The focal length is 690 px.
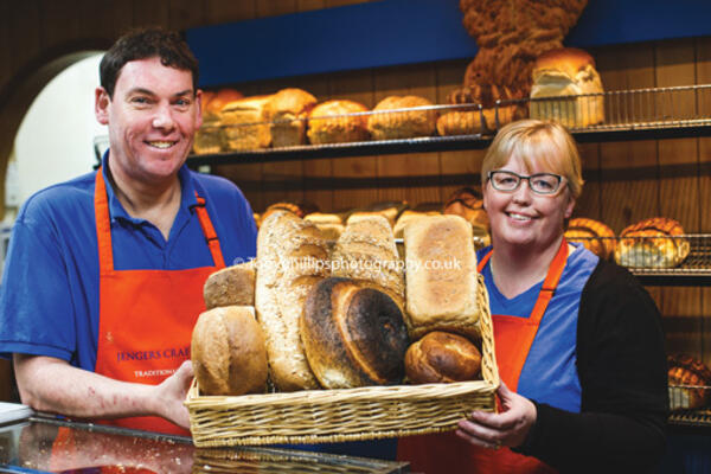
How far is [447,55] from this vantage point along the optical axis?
3.49 m

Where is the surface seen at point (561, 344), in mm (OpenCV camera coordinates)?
(468, 244, 1564)

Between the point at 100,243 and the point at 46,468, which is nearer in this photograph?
the point at 46,468

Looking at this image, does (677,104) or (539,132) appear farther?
(677,104)

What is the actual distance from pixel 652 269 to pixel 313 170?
1925 millimetres

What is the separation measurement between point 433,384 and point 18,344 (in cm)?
92

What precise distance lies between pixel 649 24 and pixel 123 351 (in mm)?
2663

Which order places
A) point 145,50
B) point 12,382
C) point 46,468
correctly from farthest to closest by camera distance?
point 12,382
point 145,50
point 46,468

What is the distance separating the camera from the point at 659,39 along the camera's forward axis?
10.3 ft

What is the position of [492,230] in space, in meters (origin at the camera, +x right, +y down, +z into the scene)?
(0.34, -0.02, 1.70)

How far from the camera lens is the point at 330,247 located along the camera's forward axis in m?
1.54

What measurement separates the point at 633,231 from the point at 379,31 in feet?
5.50

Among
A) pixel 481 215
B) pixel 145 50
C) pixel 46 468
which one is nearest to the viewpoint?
pixel 46 468

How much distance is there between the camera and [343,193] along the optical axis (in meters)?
3.85

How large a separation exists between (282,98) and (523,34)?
1.20m

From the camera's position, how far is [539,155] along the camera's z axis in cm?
163

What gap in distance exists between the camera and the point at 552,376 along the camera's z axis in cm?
155

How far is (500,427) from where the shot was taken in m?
1.20

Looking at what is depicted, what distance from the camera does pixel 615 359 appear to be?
1487 mm

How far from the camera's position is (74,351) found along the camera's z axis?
1.56 meters

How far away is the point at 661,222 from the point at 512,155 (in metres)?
1.50

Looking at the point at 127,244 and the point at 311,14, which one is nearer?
the point at 127,244

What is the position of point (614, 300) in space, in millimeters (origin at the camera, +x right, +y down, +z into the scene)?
(579, 142, 1536)
